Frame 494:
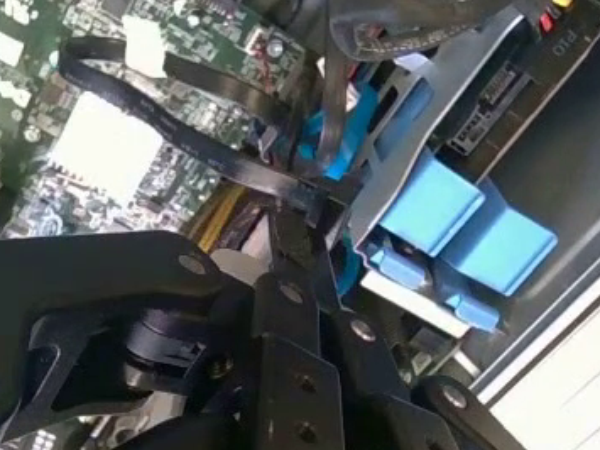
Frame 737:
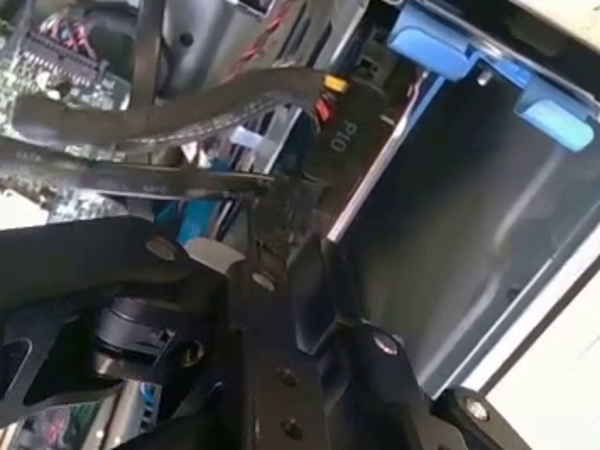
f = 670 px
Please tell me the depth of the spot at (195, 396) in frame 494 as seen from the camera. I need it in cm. 11.4 centimetres
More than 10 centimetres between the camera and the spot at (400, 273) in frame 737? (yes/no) yes
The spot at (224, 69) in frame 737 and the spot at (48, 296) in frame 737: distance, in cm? 21.8 centimetres
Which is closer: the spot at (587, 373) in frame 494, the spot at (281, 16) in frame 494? the spot at (281, 16) in frame 494
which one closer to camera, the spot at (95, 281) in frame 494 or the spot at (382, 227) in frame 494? the spot at (95, 281) in frame 494
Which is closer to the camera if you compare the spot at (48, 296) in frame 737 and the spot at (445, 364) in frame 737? the spot at (48, 296) in frame 737
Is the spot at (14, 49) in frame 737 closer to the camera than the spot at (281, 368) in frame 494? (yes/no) no
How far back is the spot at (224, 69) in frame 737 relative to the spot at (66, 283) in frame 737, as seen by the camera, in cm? 20.1 centimetres
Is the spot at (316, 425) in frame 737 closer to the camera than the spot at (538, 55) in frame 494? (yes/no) yes
